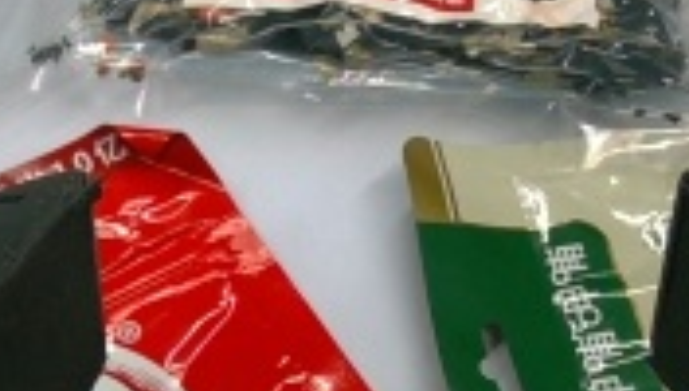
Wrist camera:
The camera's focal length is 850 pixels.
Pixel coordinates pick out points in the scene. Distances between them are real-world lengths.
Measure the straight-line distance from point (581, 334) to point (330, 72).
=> 3.9 inches
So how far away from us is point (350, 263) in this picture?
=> 8.4 inches
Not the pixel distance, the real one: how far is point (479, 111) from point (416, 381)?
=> 3.5 inches
